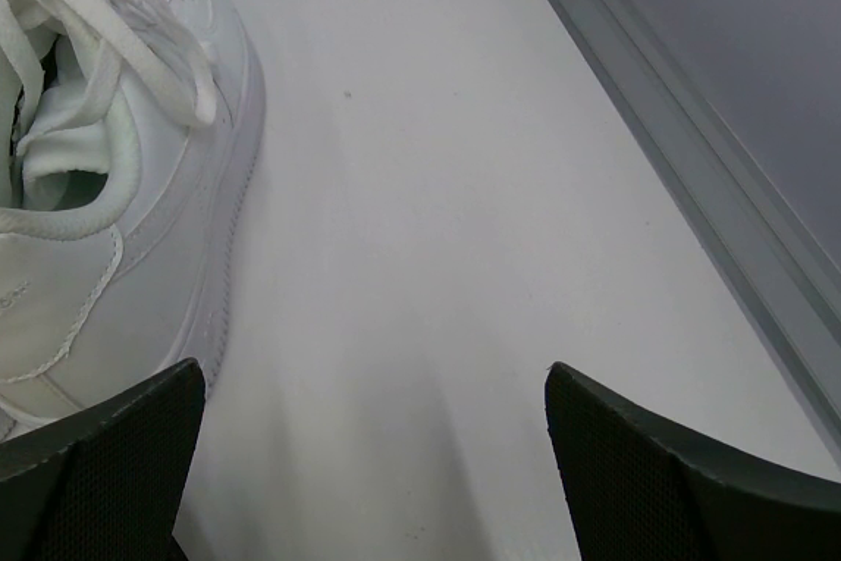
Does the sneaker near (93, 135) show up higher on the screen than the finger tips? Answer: yes
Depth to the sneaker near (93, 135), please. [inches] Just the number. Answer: 7.3
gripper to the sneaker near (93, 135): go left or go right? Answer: left
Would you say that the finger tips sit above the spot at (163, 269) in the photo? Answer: no
